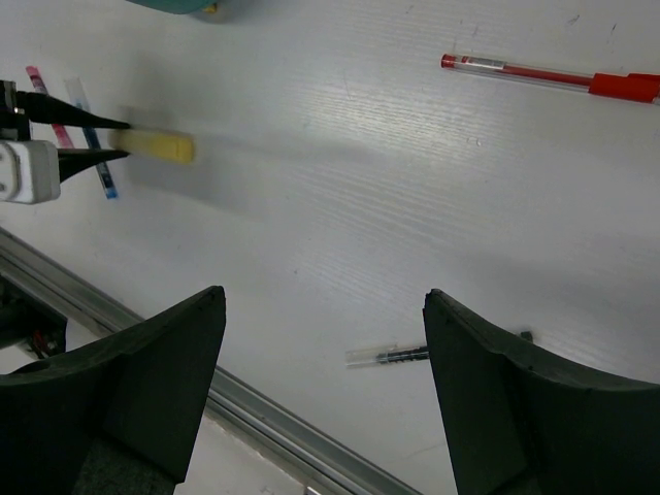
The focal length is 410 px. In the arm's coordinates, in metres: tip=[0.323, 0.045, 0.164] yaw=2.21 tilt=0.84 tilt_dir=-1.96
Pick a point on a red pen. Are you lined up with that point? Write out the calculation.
Red pen: pixel (640, 88)
Spot straight below the gripper: (440, 239)
Offset right in the image ≈ 0.102 m
Offset up in the image ≈ 0.086 m
Image right, in the arm's axes = (cos(yaw), sin(yaw)) = (cos(2.21), sin(2.21)) = (-0.597, 0.803)
Image up, in the arm's axes = (-sin(yaw), cos(yaw)) = (-0.803, -0.597)
Move = offset right × image right + offset up × image up = 0.102 × (-0.597, 0.803) + 0.086 × (-0.803, -0.597) = (-0.130, 0.031) m
New position = tip + move = (0.323, 0.045) + (-0.130, 0.031) = (0.193, 0.076) m
Length of the move = √((-0.130)² + 0.031²) = 0.134 m
Lined up (within 0.02 m)? 0.134 ≥ 0.02, so no
